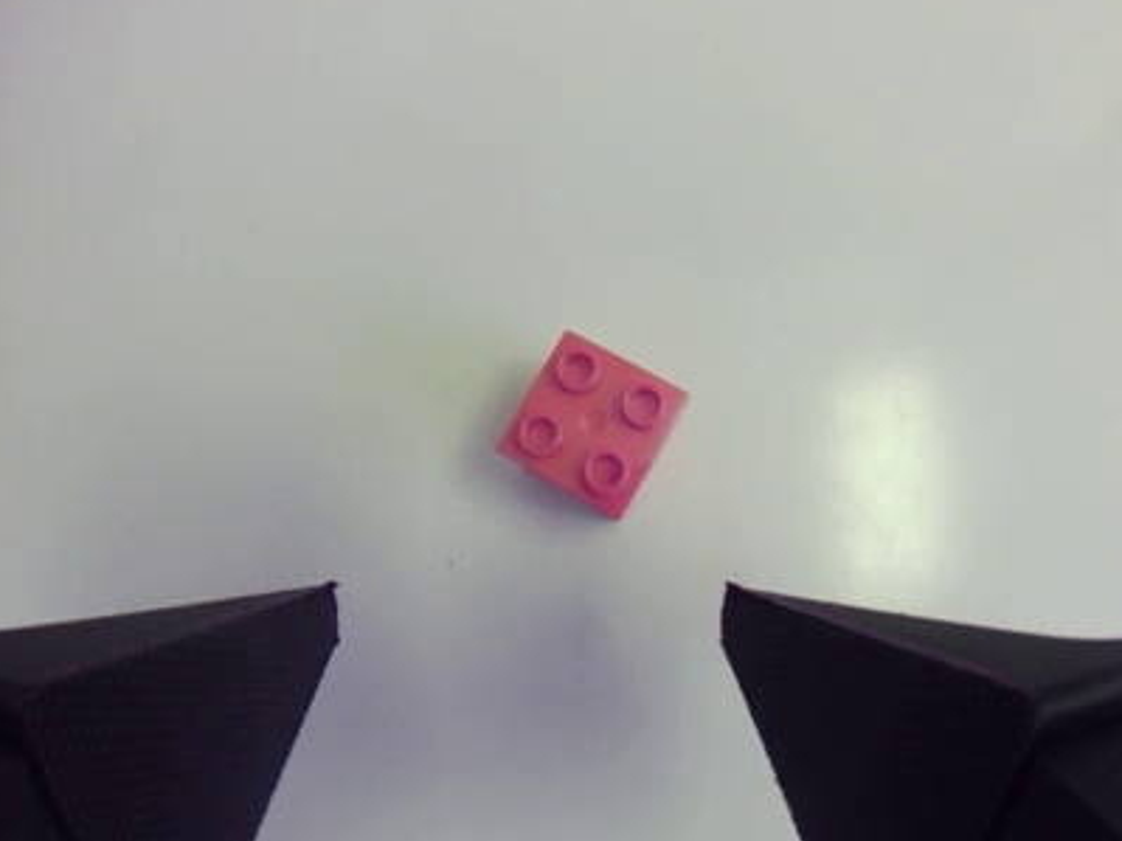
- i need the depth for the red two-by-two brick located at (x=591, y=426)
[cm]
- Its depth is about 13.7 cm.
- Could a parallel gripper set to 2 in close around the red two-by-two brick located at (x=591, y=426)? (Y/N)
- Y
